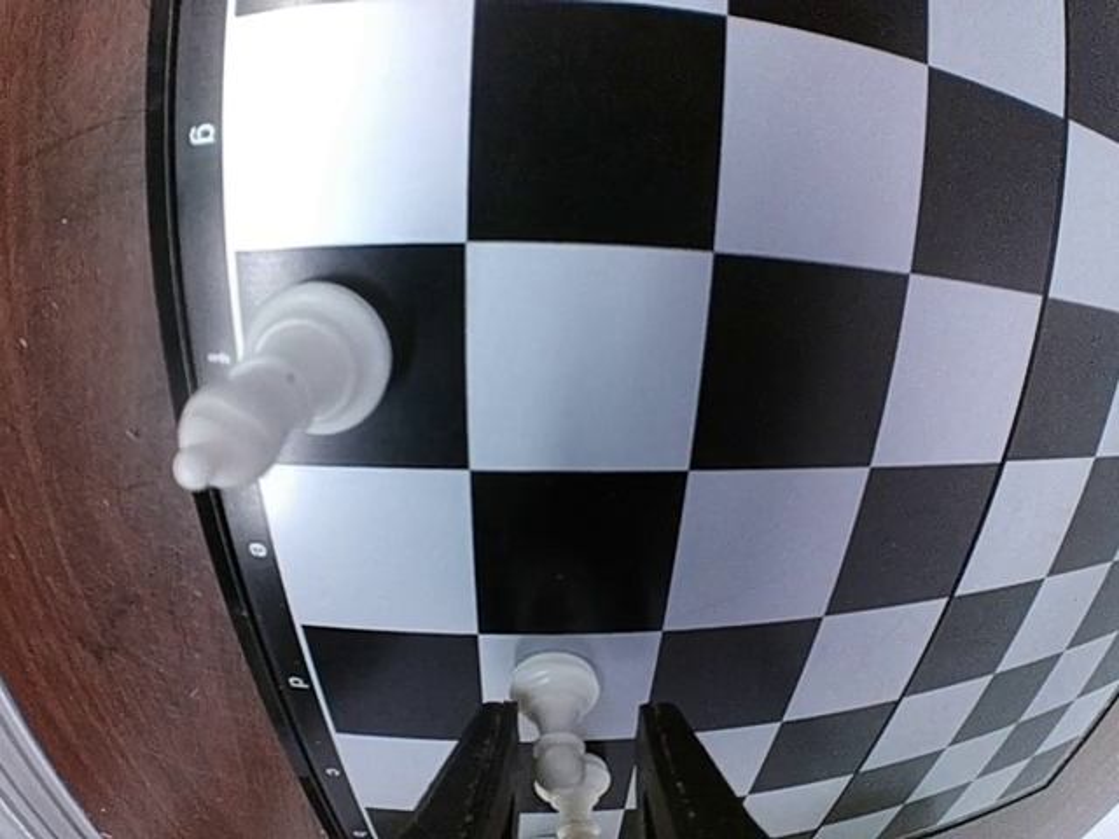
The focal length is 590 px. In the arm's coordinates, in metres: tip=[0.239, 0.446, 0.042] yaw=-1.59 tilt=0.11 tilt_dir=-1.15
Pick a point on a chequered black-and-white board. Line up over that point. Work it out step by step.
Chequered black-and-white board: at (586, 359)
Where the gripper would land: (578, 732)
Offset right in the image ≈ 0.003 m
Offset up in the image ≈ 0.063 m
Image right, in the arm's axes = (cos(yaw), sin(yaw)) = (cos(-1.59), sin(-1.59)) = (-0.019, -1.000)
Image up, in the arm's axes = (-sin(yaw), cos(yaw)) = (1.000, -0.019)
Move = offset right * image right + offset up * image up = 0.003 * (-0.019, -1.000) + 0.063 * (1.000, -0.019) = (0.063, -0.004) m
New position = tip + move = (0.239, 0.446) + (0.063, -0.004) = (0.302, 0.442) m
Distance to move = sqrt(0.063^2 + (-0.004)^2) = 0.063 m
Already lined up (within 0.02 m)? 0.063 >= 0.02, so no
